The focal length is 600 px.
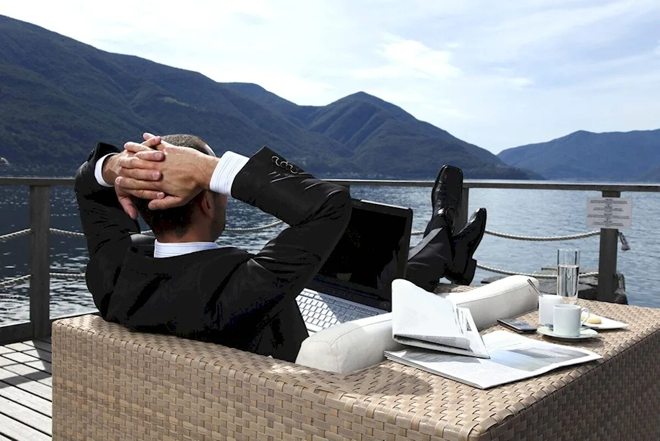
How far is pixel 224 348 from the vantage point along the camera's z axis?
1104 mm

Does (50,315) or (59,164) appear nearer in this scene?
(50,315)

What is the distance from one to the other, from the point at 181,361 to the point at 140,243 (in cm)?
41

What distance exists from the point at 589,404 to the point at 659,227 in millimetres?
13581

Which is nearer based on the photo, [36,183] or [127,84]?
[36,183]

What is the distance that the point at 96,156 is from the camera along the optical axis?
53.6 inches

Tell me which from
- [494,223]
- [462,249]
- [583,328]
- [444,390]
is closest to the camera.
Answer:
[444,390]

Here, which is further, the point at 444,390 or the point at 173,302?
the point at 173,302

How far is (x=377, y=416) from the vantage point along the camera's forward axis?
0.81 metres

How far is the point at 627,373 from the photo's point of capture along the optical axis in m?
1.26

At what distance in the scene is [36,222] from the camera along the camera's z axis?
10.7ft

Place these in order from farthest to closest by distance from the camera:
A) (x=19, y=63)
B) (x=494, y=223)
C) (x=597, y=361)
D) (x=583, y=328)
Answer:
(x=19, y=63)
(x=494, y=223)
(x=583, y=328)
(x=597, y=361)

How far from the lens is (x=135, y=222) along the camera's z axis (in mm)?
1425

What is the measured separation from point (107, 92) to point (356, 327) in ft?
243

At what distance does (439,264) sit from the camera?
232 cm

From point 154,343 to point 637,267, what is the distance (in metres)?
14.6

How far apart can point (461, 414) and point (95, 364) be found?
78 centimetres

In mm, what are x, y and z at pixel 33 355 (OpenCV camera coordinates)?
(-1465, 668, 2955)

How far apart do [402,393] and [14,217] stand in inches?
1135

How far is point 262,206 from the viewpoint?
105 centimetres

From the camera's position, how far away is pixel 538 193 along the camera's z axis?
51.7 m

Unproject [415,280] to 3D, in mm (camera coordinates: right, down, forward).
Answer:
(313, 221, 2189)

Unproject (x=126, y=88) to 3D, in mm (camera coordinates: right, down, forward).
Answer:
(-25383, -16415, 74438)
